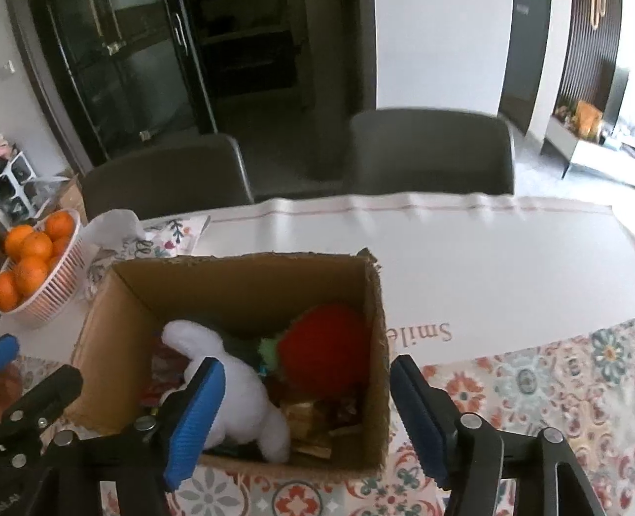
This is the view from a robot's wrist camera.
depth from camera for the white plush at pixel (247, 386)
222mm
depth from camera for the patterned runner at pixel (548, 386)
268mm
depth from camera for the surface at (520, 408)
258mm
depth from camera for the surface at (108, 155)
1331mm
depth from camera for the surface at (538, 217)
454mm
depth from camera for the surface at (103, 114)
1144mm
